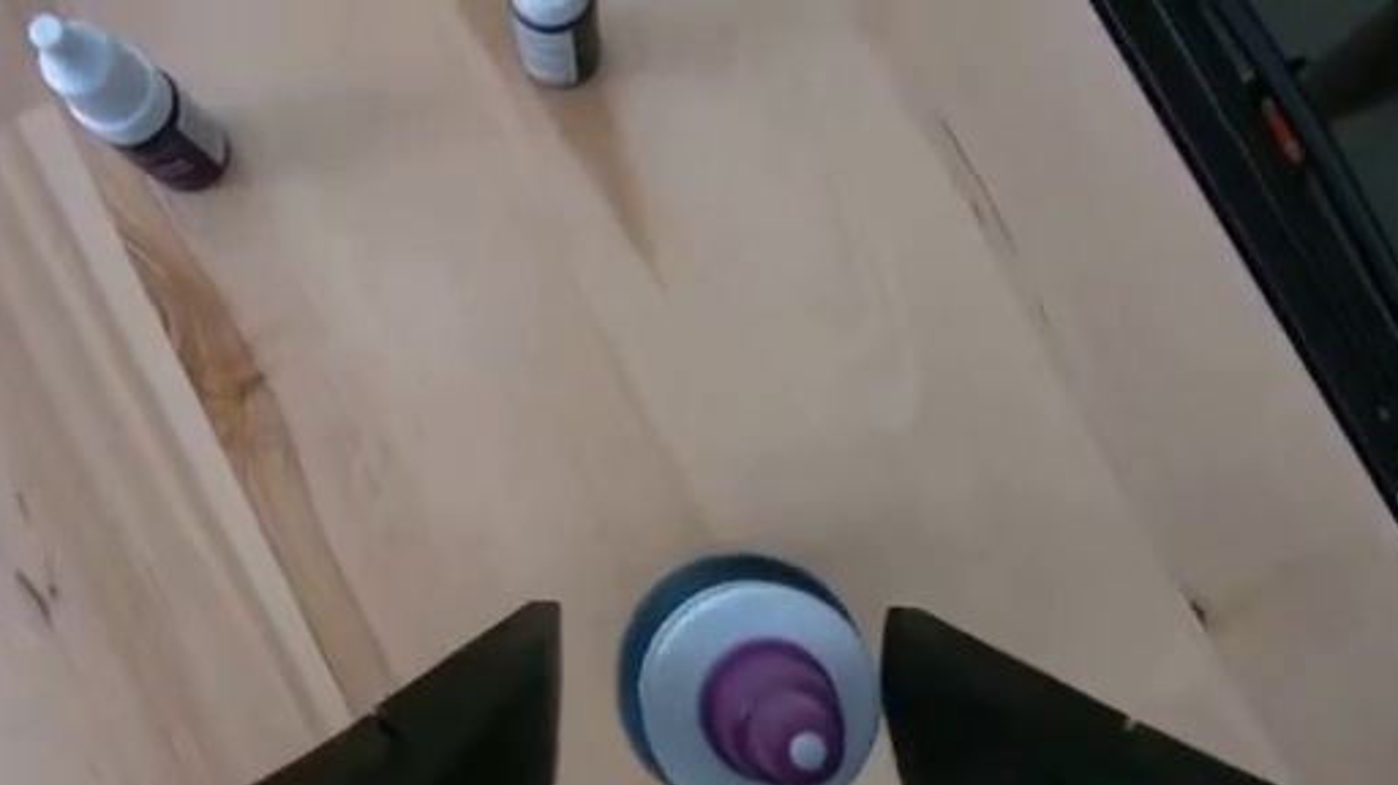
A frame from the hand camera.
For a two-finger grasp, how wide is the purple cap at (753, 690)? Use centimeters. I'd say 1.5 cm.
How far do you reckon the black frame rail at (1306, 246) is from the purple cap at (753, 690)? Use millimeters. My estimate is 194 mm.
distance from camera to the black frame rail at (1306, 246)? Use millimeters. It's about 202 mm away.
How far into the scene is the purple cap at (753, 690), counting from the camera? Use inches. Around 3.7 in.
